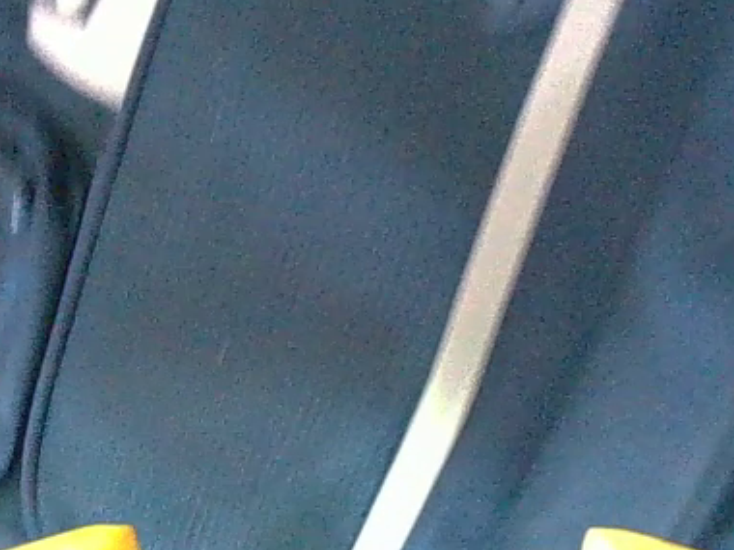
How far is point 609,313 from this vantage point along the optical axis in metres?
0.155

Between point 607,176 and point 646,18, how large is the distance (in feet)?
0.101

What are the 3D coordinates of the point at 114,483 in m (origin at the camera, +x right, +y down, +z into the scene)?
(-0.071, 0.059, 0.212)

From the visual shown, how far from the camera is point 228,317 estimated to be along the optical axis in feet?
0.635

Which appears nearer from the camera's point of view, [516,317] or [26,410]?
[516,317]

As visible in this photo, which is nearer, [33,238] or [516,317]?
[516,317]

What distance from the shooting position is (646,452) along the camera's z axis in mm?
154

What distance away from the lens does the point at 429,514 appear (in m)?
0.174

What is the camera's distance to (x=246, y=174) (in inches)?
7.55

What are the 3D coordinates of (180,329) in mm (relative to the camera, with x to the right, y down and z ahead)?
(-50, 14, 201)

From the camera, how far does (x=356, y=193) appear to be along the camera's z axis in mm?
175

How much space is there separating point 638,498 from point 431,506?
0.149 feet

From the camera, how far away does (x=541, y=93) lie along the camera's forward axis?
156 millimetres

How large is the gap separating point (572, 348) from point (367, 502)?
0.062m

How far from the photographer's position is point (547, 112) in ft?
0.511

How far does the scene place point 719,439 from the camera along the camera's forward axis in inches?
5.82

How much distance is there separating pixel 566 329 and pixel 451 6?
73 millimetres

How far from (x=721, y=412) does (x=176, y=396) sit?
131mm

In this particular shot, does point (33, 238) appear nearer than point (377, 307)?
No

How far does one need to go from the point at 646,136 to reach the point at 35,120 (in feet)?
0.622

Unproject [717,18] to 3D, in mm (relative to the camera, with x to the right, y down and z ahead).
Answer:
(66, -49, 145)
